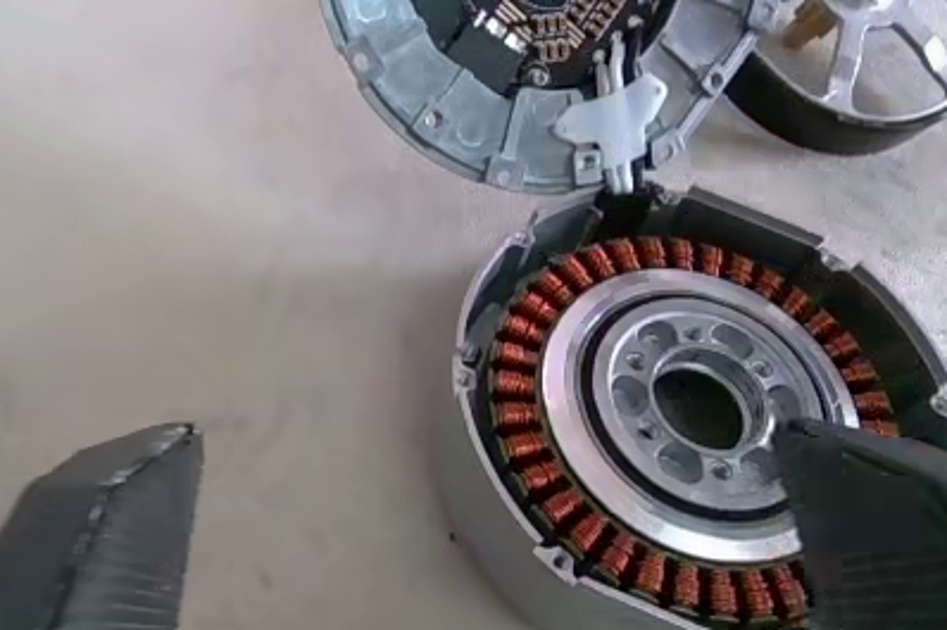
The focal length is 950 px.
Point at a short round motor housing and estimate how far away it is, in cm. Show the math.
Pixel: (648, 331)
Endpoints: (534, 622), (815, 238)
Size in pixels = √((815 - 534)² + (622 - 238)²) = 476 px
Physical size ≈ 8.8 cm
Depth = focal length × physical size / size in pixels = 950 × 8.8 / 476 = 17.6 cm
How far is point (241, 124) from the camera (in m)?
0.21
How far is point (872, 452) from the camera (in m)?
0.09
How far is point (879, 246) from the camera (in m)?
0.22
